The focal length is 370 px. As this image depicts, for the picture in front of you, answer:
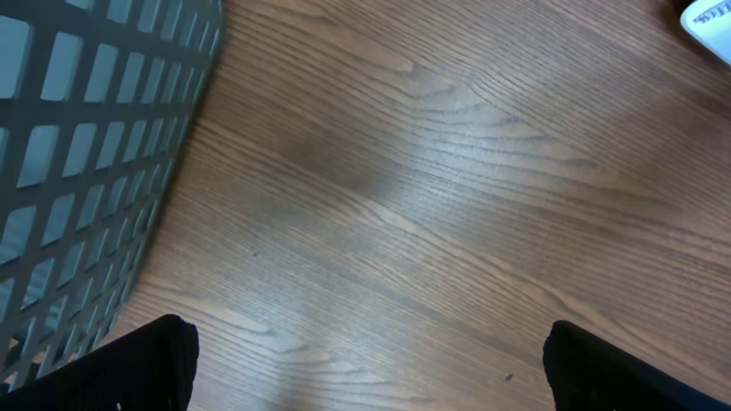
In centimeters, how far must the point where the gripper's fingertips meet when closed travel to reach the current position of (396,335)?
29.2

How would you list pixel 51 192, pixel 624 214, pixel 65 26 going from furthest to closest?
pixel 624 214 > pixel 51 192 > pixel 65 26

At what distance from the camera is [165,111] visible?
0.779 ft

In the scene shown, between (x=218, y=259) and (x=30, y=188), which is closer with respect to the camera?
(x=30, y=188)

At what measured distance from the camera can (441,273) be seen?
355 millimetres

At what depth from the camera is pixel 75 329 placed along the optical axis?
246mm

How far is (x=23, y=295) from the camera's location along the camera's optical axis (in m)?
0.173

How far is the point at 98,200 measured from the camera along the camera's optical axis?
0.203 m

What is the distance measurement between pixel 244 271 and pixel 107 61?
0.231 metres

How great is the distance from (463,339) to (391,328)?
0.073 m

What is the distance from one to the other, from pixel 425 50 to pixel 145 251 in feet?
1.002

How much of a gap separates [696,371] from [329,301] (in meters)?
0.383

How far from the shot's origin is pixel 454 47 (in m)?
0.311

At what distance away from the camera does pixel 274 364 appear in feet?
1.239

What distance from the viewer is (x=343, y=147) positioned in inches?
12.94

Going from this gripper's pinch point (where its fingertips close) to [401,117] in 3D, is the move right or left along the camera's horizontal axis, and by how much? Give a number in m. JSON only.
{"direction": "right", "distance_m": 0.030}

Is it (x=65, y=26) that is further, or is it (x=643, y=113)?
(x=643, y=113)

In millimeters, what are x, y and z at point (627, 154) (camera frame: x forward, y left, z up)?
(330, -232, 47)

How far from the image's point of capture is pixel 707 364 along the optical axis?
37.6 centimetres

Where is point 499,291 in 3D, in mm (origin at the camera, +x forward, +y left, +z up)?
(359, -127, -82)

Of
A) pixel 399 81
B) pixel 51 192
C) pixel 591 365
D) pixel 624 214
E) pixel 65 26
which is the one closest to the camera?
pixel 591 365

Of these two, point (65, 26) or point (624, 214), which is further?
point (624, 214)

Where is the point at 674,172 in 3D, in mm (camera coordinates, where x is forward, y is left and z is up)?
(333, -278, 31)

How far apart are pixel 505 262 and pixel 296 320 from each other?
21.0 cm

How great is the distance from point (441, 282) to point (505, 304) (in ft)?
0.222

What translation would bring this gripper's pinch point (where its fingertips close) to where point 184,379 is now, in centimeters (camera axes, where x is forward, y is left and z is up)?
(0.0, 4.7, -1.1)

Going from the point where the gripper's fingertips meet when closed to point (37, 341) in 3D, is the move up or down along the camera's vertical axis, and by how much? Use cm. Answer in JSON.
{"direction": "down", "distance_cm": 4.1}
